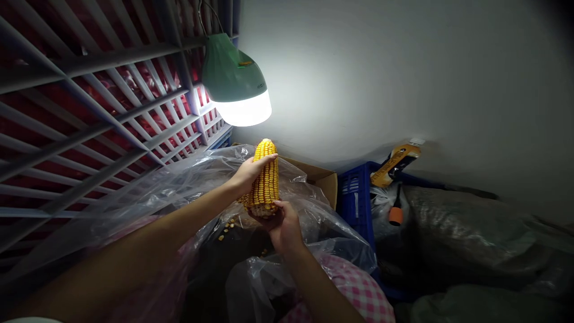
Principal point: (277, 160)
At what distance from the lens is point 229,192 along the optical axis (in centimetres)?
22.9

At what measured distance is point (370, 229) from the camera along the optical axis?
1.207ft

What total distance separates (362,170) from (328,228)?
29.2cm

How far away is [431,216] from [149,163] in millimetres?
729

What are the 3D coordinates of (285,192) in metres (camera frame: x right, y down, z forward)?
(0.032, 0.161, 0.541)

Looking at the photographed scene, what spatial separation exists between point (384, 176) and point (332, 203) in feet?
0.69

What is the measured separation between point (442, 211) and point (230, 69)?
0.69 metres

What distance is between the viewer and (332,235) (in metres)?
0.45

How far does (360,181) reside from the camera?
500 millimetres

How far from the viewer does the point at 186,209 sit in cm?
19.5

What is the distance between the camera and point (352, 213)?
46.4 cm

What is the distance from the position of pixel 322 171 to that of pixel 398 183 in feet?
0.92

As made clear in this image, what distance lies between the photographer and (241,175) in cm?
24.6

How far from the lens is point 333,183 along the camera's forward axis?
0.57 meters

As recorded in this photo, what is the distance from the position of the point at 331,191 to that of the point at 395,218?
8.24 inches

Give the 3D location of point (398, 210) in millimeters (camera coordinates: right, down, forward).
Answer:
(366, 200, 424)

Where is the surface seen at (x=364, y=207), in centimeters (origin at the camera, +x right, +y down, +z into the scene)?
(26.1, 18.3, 42.0)

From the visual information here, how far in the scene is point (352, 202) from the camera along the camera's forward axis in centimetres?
48.7
